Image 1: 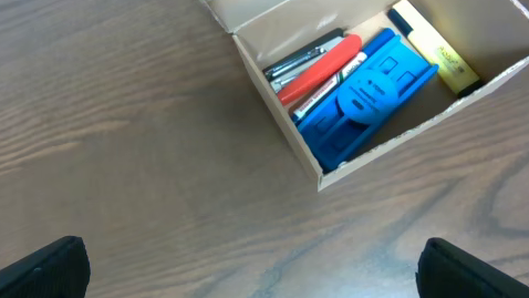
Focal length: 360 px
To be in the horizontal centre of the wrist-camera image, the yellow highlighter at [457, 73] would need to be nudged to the left.
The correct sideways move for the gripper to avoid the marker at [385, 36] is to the left.
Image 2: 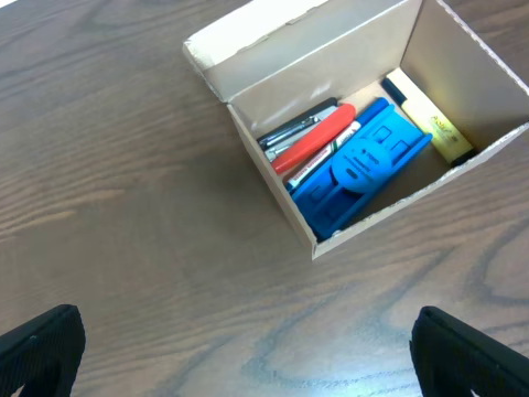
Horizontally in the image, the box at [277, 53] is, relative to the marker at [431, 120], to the left.
